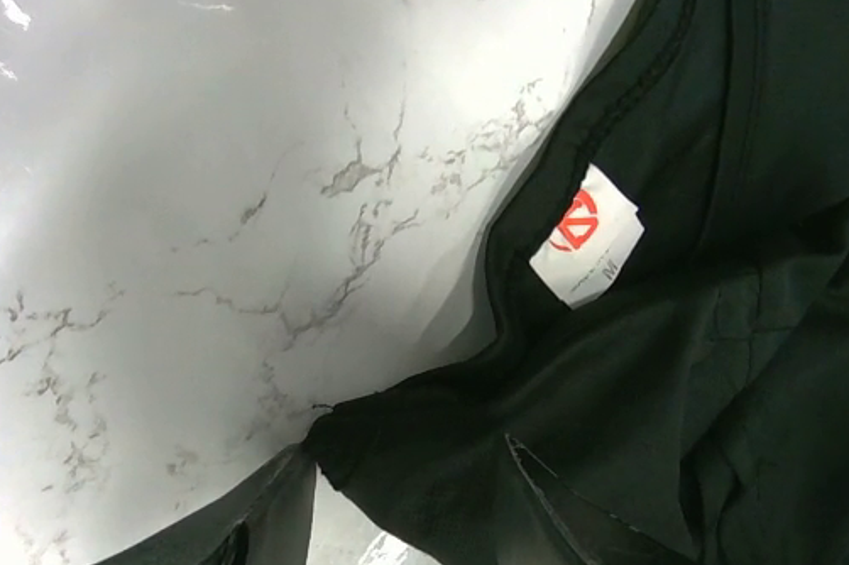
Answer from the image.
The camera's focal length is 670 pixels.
**Pushed sideways the short way to the frame's border, which border does the small white tag at pixel 587,247 hit, left or right?**
right

**From the camera's perspective, if the gripper moves sideways to knock the small white tag at pixel 587,247 aside, is the gripper side farthest from the small white tag at pixel 587,247 its right or left?**
left

